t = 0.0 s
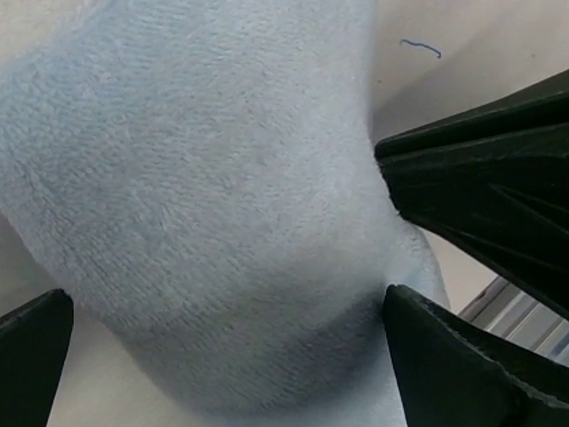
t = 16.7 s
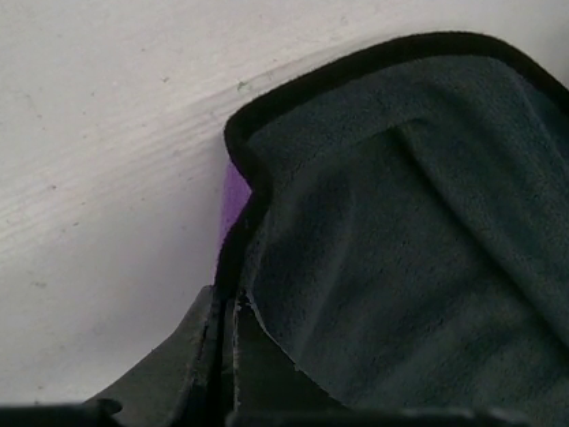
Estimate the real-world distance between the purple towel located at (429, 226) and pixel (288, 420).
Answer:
Approximately 9.0 inches.
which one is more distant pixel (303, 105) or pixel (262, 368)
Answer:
Pixel (303, 105).
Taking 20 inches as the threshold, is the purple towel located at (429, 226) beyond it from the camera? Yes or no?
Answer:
No.
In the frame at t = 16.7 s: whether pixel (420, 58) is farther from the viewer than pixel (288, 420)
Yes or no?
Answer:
Yes.
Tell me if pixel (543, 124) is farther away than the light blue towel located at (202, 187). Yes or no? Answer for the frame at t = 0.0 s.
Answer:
Yes.
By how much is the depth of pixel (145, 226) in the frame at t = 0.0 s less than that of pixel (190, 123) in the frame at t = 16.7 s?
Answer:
4.0 inches.
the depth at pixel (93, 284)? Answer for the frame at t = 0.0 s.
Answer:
Approximately 4.9 inches.
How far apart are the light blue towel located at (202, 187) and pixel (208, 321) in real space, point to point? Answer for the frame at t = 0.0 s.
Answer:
Approximately 1.3 inches.
